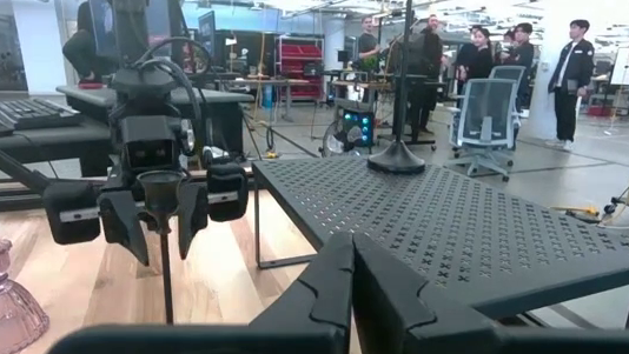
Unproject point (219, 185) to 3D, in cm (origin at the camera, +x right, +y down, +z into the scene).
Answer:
(-10.2, 0.9, 41.4)

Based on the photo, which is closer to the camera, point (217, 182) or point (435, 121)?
point (217, 182)

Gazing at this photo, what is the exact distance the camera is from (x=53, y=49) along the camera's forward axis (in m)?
4.279

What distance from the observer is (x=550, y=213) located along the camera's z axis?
31.7 centimetres

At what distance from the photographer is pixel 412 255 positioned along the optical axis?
0.236 m

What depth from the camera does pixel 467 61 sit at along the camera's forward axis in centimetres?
397.9

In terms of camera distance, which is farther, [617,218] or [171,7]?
[617,218]

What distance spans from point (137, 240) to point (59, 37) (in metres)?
4.994

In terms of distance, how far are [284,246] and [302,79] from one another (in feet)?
15.913

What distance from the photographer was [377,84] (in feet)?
15.595

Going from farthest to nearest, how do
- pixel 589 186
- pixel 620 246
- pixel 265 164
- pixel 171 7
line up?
pixel 589 186 → pixel 171 7 → pixel 265 164 → pixel 620 246

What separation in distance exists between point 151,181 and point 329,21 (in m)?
5.164

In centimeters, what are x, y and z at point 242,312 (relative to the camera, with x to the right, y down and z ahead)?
(-7.5, 14.1, 39.7)

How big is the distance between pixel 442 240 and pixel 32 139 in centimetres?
96.7

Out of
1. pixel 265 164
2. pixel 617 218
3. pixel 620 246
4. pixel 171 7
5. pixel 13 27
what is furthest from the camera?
pixel 13 27

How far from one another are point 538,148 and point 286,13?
12.466ft

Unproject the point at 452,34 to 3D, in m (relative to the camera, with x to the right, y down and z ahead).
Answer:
(1.801, -1.854, 5.014)

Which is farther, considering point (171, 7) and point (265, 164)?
point (171, 7)

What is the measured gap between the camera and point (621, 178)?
4021 mm

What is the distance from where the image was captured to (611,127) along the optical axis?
5.635 metres

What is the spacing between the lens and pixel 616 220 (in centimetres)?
290.3

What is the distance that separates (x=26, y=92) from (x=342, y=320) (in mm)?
5497

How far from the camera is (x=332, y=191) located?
35.9 cm
